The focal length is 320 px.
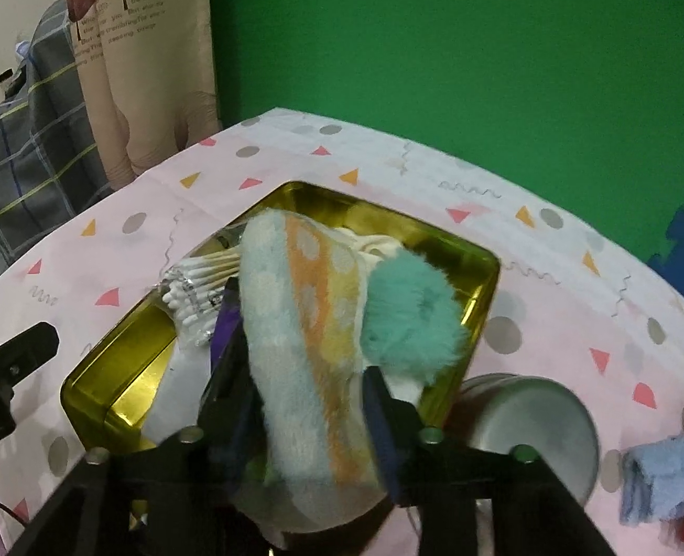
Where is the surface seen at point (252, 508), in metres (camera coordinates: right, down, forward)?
(-0.027, 0.075, 0.082)

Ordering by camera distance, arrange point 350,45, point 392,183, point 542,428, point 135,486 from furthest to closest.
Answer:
point 350,45 → point 392,183 → point 542,428 → point 135,486

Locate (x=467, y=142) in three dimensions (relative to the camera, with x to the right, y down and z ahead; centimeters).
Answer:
(16.0, -16.8, 35.8)

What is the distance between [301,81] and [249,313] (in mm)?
490

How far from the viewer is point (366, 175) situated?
1.126 feet

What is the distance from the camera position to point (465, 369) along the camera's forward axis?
0.142m

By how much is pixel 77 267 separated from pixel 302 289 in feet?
0.971

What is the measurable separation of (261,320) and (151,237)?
24.6 centimetres

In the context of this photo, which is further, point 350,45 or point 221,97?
point 221,97

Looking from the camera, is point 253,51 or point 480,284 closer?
point 480,284

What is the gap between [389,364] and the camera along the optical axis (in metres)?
0.151

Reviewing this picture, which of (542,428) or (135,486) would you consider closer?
(135,486)

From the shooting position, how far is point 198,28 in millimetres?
386

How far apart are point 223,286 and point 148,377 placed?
0.294ft

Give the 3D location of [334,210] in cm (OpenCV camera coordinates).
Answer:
(-0.5, -5.3, 24.9)

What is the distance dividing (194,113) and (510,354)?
1.987ft

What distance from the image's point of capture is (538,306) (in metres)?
0.227

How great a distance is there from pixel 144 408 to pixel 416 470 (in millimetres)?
179

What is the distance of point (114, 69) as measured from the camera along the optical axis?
302 mm

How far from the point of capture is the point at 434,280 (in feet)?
0.608

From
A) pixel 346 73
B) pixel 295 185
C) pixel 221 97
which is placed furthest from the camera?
pixel 221 97

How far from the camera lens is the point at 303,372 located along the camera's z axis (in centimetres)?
9.7

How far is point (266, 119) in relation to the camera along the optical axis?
1.535 ft
